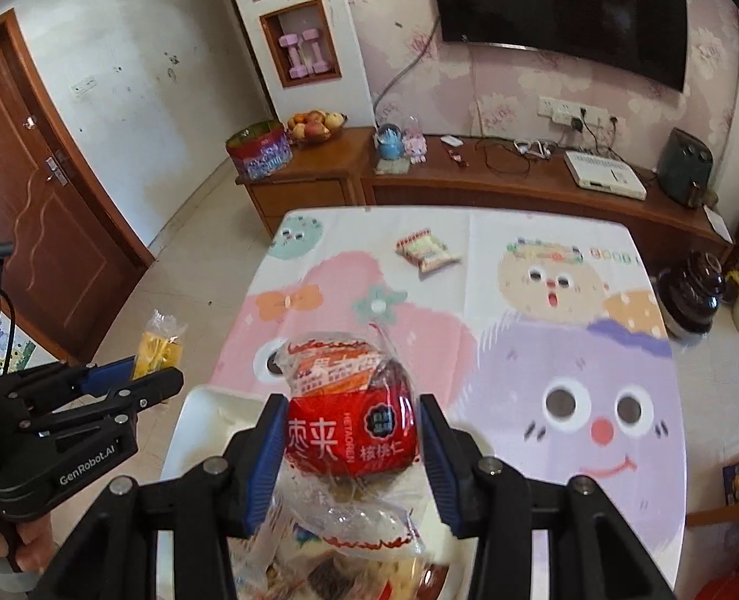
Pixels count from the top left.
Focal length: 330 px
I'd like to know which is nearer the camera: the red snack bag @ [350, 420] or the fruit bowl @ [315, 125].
the red snack bag
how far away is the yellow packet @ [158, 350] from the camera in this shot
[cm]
18cm
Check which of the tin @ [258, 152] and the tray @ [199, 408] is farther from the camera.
the tin
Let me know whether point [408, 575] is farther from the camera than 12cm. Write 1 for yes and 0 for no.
1
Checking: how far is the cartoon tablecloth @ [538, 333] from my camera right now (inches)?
15in
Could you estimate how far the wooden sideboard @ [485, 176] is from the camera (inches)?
44in
